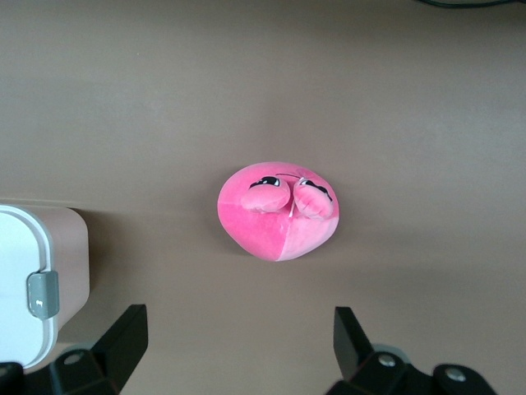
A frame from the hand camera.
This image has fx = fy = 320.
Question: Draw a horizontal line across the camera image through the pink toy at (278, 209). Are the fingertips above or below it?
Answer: Below

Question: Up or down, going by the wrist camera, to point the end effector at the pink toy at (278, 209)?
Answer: up

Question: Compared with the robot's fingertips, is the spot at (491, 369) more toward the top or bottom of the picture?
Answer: Bottom

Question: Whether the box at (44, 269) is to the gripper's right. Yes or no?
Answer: No

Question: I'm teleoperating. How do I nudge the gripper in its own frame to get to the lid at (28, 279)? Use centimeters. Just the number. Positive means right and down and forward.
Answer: [-30.5, 7.8, 25.5]

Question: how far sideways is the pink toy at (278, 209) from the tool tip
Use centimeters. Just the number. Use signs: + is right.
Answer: 2.9

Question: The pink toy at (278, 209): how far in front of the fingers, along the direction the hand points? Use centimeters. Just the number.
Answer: 21.9

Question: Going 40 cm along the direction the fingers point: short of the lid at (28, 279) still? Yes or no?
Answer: No

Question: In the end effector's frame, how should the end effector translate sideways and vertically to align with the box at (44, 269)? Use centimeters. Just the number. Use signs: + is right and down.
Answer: [-29.0, 6.8]

